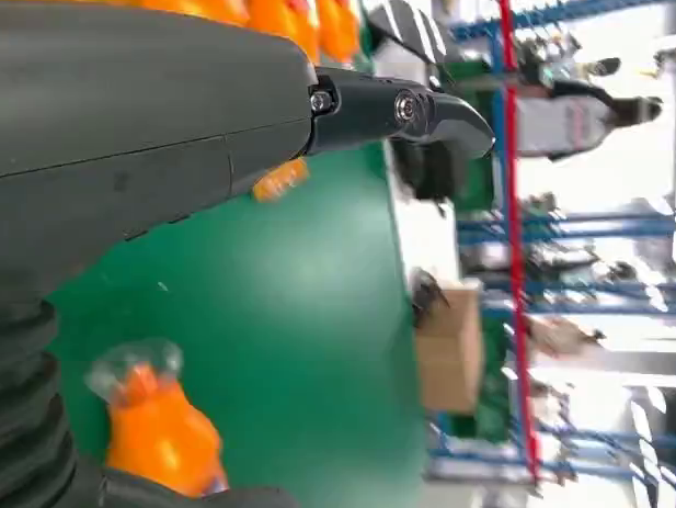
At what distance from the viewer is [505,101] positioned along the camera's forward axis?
2.393m

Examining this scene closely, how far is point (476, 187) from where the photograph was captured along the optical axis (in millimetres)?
2681

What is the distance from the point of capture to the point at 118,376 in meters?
0.345

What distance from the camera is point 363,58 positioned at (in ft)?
2.785

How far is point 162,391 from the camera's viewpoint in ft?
1.163

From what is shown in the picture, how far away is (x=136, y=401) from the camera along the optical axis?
13.48 inches

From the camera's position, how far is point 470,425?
310.8 centimetres

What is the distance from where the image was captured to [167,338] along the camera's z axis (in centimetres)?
42.6
